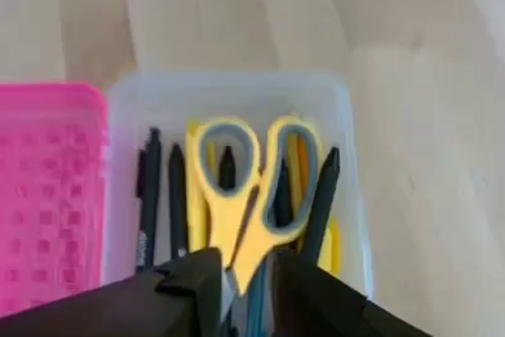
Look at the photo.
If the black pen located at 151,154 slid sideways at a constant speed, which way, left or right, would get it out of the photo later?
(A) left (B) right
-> (B) right
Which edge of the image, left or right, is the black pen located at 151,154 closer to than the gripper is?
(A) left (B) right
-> (A) left
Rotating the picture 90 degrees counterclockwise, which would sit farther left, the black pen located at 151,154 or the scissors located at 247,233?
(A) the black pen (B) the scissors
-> (A) the black pen
